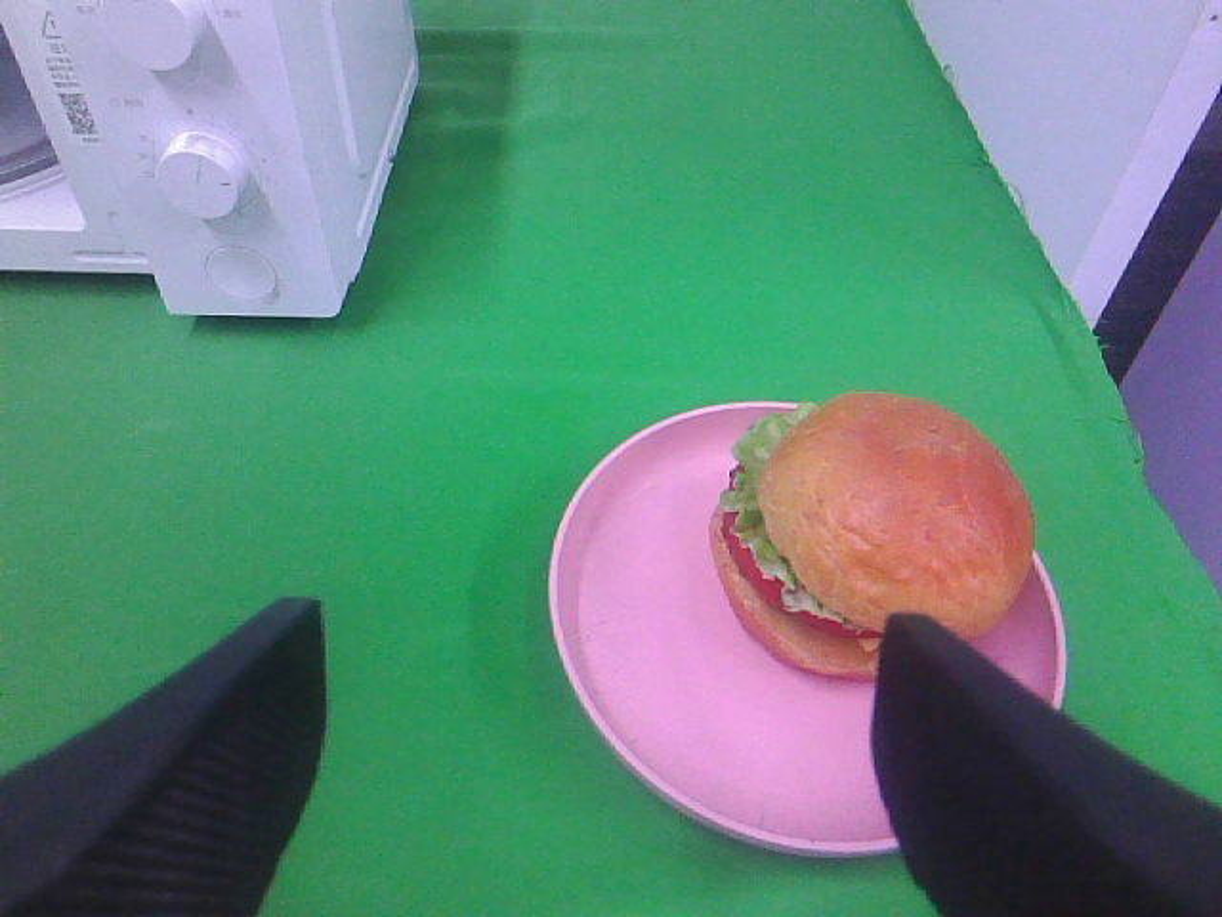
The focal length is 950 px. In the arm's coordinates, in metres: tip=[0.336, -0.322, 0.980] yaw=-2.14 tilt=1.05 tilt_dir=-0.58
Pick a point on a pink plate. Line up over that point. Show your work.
Pink plate: at (650, 650)
Where the gripper would land: below the picture
Offset right in the picture ≈ 0.028 m
Offset up in the picture ≈ 0.119 m
Picture right, in the arm's axes = (cos(yaw), sin(yaw)) = (cos(-2.14), sin(-2.14)) = (-0.539, -0.842)
Picture up, in the arm's axes = (-sin(yaw), cos(yaw)) = (0.842, -0.539)
Move = offset right × picture right + offset up × picture up = 0.028 × (-0.539, -0.842) + 0.119 × (0.842, -0.539) = (0.085, -0.088) m
Target = tip + move = (0.336, -0.322) + (0.085, -0.088) = (0.421, -0.410) m
Distance to move = √(0.085² + (-0.088)²) = 0.122 m
Lined up to begin with (within 0.02 m)? 0.122 ≥ 0.02, so no
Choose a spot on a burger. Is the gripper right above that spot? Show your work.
Burger: at (877, 528)
Where the gripper would land: below the picture
Offset right in the picture ≈ 0.100 m
Offset up in the picture ≈ 0.126 m
Picture right, in the arm's axes = (cos(yaw), sin(yaw)) = (cos(-2.14), sin(-2.14)) = (-0.539, -0.842)
Picture up, in the arm's axes = (-sin(yaw), cos(yaw)) = (0.842, -0.539)
Move = offset right × picture right + offset up × picture up = 0.100 × (-0.539, -0.842) + 0.126 × (0.842, -0.539) = (0.052, -0.152) m
Target = tip + move = (0.336, -0.322) + (0.052, -0.152) = (0.388, -0.474) m
Distance to move = √(0.052² + (-0.152)²) = 0.161 m
Lined up (within 0.02 m)? 0.161 ≥ 0.02, so no
